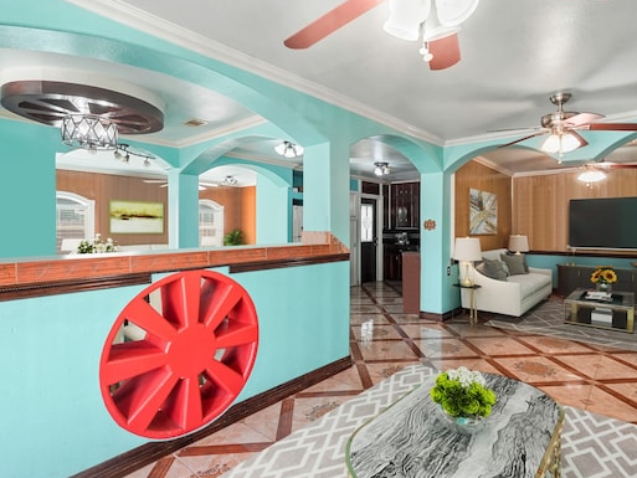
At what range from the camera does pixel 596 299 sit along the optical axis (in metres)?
4.45

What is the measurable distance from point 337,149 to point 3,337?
2535mm

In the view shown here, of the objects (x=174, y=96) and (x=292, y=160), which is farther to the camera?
(x=292, y=160)

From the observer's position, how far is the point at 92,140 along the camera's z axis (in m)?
3.29

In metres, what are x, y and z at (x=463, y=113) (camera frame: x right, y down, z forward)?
(1.53, -1.32, 3.57)

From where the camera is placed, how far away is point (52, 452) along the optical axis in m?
1.88

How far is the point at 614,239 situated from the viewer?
20.6 ft

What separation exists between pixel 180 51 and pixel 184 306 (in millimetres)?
1562

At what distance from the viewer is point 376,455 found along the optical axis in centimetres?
144

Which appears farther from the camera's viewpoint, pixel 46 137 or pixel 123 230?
pixel 123 230

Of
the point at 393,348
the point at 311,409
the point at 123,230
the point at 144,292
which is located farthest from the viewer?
the point at 123,230

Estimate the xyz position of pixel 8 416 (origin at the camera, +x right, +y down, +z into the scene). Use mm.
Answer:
(-1409, 811, 1768)

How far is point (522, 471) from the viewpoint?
1.30 metres

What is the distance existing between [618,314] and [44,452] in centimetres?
608

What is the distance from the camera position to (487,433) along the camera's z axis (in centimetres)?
156

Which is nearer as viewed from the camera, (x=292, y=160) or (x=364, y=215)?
(x=292, y=160)

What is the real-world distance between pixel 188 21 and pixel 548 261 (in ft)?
25.3

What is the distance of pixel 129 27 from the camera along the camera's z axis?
6.61 ft

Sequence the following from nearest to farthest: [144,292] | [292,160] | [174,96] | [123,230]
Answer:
1. [144,292]
2. [174,96]
3. [292,160]
4. [123,230]

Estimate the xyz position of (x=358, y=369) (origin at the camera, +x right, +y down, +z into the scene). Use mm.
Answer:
(394, 1242, 3391)

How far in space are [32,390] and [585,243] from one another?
8.18 meters

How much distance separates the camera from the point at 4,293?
1738 millimetres

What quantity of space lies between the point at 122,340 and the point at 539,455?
2.33 meters
